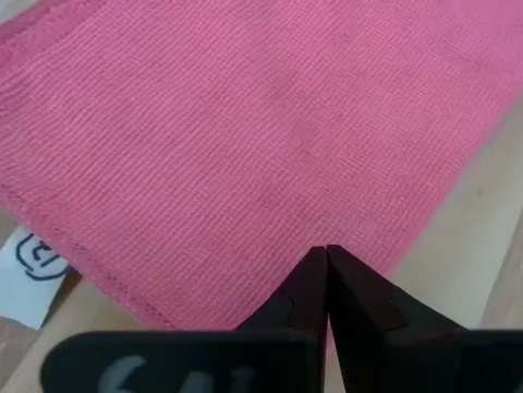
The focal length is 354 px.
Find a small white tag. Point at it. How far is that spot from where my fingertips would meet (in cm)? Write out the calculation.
Where the fingertips would meet: at (323, 261), depth ≈ 11.0 cm
Small white tag: at (19, 278), depth ≈ 11.1 cm
Forward = object depth - fingertip depth = 11.1 - 11.0 = 0.1 cm
Right of the fingertips ≈ -9.6 cm
Down from the fingertips ≈ 0.6 cm
Distance = √(forward² + right² + down²) = √(0.1² + (-9.6)² + 0.6²) = 9.6 cm
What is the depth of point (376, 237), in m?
0.126
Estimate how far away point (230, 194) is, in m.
0.121
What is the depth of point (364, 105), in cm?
13.7
